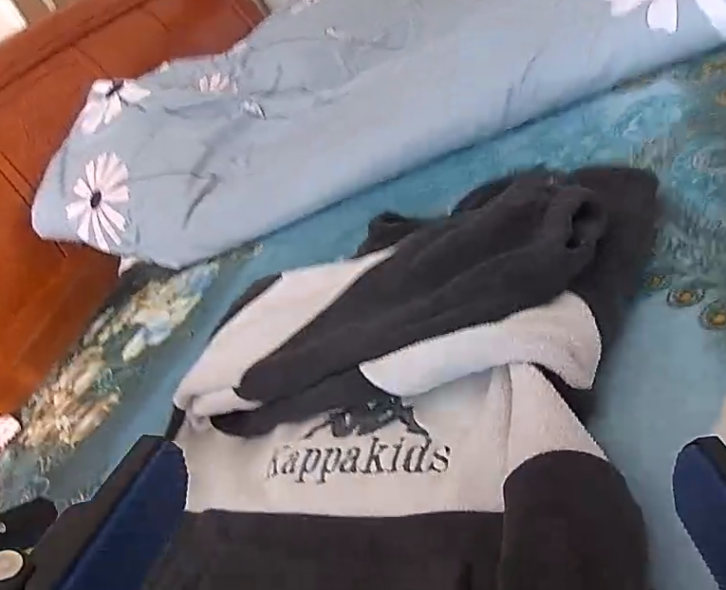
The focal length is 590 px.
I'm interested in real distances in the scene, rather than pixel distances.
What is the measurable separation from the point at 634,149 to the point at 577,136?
8.4 cm

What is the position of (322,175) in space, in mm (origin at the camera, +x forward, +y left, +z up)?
(729, 53, 152)

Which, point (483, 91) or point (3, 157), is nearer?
point (483, 91)

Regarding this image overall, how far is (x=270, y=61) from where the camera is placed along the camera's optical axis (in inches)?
44.10

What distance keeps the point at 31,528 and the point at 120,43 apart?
134.9 centimetres

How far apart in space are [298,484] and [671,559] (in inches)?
8.03

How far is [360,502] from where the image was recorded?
0.281 metres

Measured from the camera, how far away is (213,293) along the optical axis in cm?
77.1

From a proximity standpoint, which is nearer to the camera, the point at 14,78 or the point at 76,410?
the point at 76,410

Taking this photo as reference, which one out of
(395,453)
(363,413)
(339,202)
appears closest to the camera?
(395,453)

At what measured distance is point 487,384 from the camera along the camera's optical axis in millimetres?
284

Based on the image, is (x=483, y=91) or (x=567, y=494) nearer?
(x=567, y=494)

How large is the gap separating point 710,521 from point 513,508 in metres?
0.120

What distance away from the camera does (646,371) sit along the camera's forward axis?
9.97 inches

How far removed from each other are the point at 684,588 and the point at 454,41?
812mm

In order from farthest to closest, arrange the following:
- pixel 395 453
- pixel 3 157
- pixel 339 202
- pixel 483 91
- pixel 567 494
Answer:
1. pixel 3 157
2. pixel 339 202
3. pixel 483 91
4. pixel 395 453
5. pixel 567 494

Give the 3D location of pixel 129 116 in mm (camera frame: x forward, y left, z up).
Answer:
(1001, 447, 330)

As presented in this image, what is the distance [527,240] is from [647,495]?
14.5 centimetres

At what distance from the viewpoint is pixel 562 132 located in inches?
20.14

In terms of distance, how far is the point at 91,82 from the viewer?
1210mm

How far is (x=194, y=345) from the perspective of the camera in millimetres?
671

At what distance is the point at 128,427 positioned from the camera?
609 millimetres

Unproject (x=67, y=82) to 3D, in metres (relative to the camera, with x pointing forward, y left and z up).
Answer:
(1.168, 0.701, 0.482)
